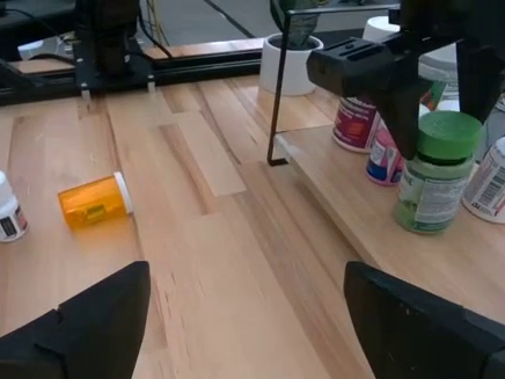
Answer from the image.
Splitting the photo into two halves along a vertical line through the gripper, is the barcode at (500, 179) found in the left or right part?
(1) right
(2) left
1
For someone looking through this camera's viewfinder, is the barcode on their right or left?
(1) left
(2) right
2
